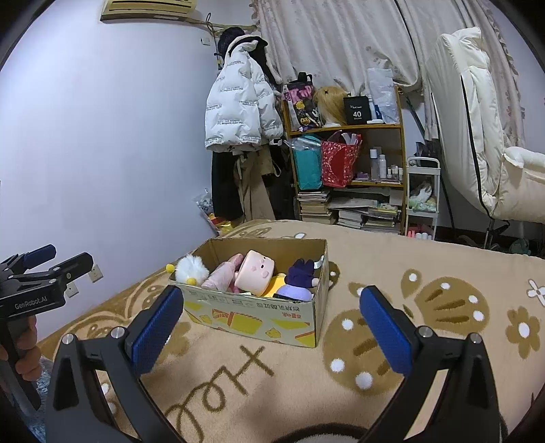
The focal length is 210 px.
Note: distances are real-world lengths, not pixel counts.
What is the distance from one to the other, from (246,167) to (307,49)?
3.133 ft

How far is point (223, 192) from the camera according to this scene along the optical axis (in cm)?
129.6

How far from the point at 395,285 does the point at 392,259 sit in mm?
96

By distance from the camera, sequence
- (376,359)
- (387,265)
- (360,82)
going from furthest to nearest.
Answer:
(360,82) → (387,265) → (376,359)

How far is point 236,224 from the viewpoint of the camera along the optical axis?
55.20 inches

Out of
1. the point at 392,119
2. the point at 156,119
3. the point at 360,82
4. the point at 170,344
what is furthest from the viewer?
the point at 156,119

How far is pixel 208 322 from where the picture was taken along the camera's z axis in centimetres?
33.6

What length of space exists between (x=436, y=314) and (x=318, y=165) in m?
1.021

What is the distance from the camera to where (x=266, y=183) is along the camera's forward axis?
138.2cm

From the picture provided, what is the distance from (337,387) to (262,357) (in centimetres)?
12.3

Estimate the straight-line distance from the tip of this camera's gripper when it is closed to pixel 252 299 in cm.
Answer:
14.0

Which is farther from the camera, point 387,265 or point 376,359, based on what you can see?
point 387,265

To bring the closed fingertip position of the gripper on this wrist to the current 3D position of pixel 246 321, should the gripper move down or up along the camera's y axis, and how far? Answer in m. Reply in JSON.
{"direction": "down", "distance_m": 0.106}

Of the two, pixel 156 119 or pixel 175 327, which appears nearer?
pixel 175 327

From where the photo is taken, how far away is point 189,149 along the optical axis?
1311mm

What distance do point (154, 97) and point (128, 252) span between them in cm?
101.3

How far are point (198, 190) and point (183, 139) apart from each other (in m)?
0.383

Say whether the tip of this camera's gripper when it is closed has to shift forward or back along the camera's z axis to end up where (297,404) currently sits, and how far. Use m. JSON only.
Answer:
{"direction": "forward", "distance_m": 0.066}

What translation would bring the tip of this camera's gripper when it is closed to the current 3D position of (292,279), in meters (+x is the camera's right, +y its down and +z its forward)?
(0.029, 0.042, 0.168)

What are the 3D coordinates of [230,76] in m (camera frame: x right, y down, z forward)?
(-0.234, -0.844, 0.954)

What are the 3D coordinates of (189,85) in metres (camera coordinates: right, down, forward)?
(-0.602, -1.021, 1.196)

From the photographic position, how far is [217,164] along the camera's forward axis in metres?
1.257

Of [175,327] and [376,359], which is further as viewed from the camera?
[175,327]

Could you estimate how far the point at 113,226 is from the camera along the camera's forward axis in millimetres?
987

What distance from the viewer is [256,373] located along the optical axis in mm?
249

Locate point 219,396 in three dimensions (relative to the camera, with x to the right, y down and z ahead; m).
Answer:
(-0.074, 0.237, 0.215)

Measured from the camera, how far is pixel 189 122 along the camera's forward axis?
1265 millimetres
